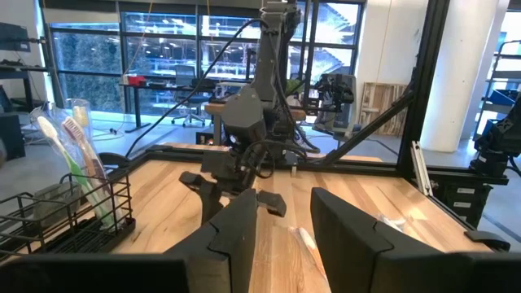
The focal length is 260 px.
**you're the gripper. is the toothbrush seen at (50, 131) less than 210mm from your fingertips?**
No

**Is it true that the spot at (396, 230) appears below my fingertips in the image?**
Yes

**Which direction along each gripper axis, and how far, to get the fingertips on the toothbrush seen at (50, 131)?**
285mm left / 38mm down / 227mm forward

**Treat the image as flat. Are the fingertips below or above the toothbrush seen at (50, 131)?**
Below

